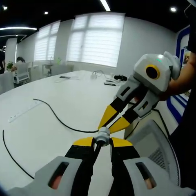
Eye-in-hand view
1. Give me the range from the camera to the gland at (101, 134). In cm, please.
~10.8 centimetres
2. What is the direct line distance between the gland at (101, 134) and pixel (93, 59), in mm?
~2671 millimetres
